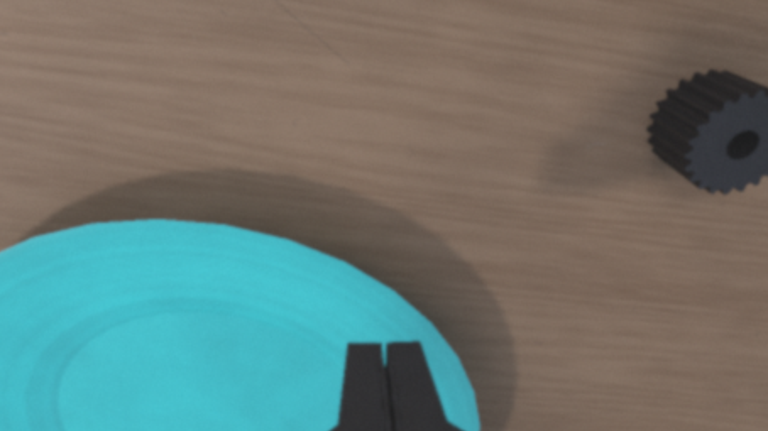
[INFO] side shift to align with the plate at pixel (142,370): 7.4 centimetres left
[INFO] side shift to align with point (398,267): 0.9 centimetres right
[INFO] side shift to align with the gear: 7.5 centimetres right
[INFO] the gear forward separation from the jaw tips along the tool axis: 3.6 centimetres
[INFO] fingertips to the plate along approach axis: 4.9 centimetres
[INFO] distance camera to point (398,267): 15.8 centimetres
